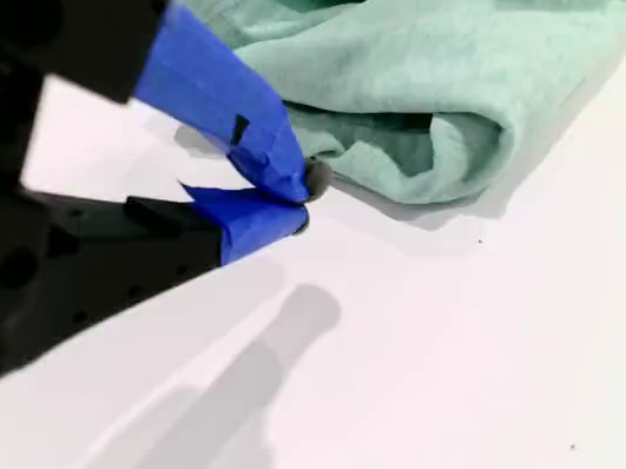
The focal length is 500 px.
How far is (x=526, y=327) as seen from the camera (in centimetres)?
12.3

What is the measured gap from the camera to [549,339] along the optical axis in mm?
118

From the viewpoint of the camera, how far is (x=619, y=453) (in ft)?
0.319

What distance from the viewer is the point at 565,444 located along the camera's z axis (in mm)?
102

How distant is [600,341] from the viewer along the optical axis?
0.114 metres

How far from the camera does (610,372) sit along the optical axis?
10.8cm

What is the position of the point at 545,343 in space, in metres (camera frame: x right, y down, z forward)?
(0.055, 0.029, 0.118)

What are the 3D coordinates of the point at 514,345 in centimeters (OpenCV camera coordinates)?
(4.9, 3.0, 12.1)

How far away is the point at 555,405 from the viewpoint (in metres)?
0.107

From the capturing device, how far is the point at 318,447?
4.85 inches

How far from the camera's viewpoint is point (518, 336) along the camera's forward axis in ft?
0.400
